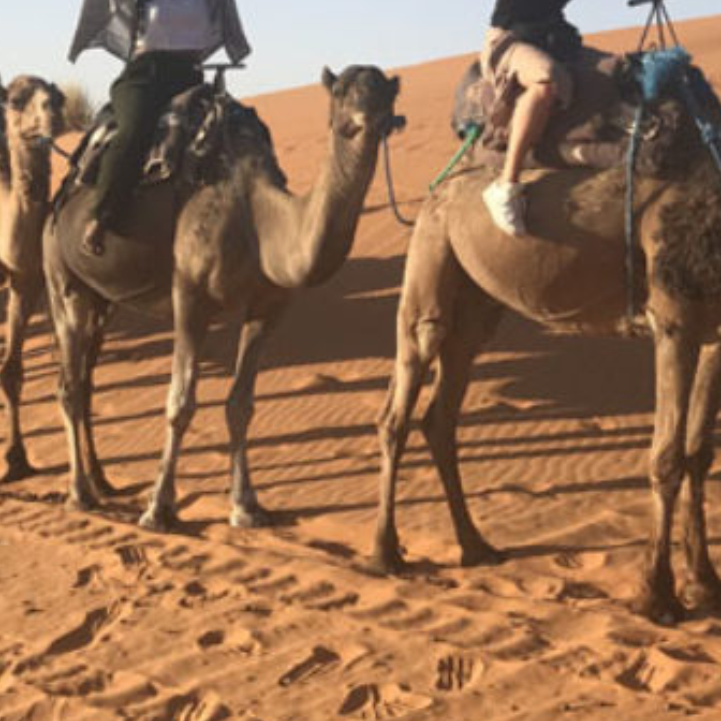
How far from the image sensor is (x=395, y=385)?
27.3ft

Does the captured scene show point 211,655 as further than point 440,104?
No

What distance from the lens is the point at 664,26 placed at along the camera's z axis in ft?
25.1

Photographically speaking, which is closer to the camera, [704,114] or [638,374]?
[704,114]

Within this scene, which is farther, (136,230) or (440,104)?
(440,104)

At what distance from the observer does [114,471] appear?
1092 centimetres

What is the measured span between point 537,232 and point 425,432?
1.72m

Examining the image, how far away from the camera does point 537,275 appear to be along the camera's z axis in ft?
23.9

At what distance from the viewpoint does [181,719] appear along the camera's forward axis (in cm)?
577

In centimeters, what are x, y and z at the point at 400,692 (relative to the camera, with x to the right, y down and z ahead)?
(18, 146, 592)

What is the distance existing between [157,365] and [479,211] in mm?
7174

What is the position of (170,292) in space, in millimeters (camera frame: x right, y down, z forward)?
(-1363, -492, 9665)

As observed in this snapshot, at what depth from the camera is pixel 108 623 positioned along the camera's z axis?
711 centimetres

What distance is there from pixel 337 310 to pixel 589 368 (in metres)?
3.47

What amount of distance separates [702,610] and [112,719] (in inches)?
117

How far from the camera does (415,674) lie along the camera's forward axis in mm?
6117

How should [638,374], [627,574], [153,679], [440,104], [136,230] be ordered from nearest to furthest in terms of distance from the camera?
[153,679], [627,574], [136,230], [638,374], [440,104]

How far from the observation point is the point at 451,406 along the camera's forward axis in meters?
8.32

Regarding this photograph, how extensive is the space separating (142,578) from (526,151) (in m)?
3.30

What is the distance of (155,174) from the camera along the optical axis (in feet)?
30.4

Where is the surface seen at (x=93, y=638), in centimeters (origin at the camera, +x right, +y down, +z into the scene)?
(-134, 140, 689)

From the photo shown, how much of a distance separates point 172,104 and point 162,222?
842 millimetres

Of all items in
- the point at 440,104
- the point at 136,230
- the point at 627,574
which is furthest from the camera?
the point at 440,104
